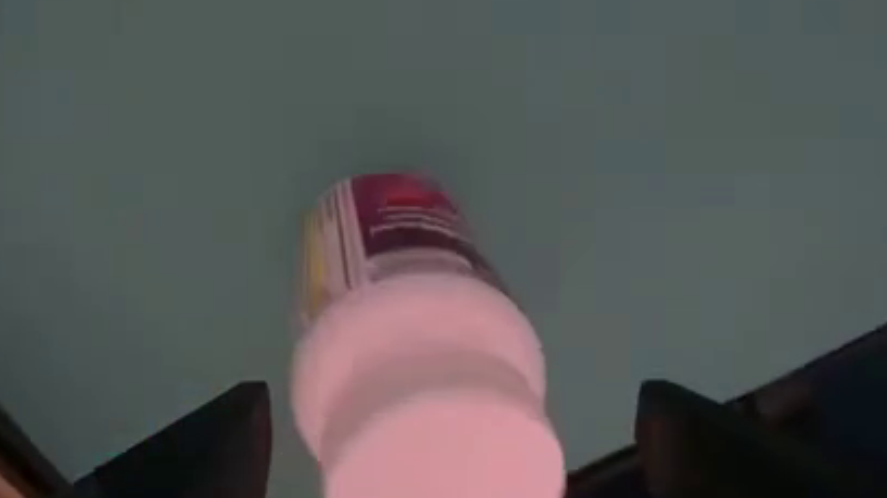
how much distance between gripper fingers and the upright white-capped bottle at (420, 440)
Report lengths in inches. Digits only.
1.1
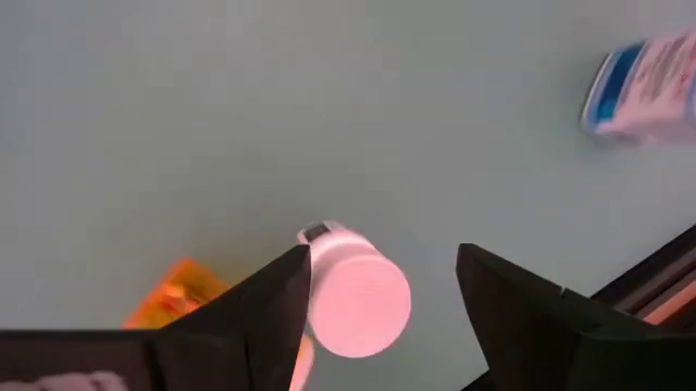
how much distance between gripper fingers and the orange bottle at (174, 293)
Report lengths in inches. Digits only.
4.1
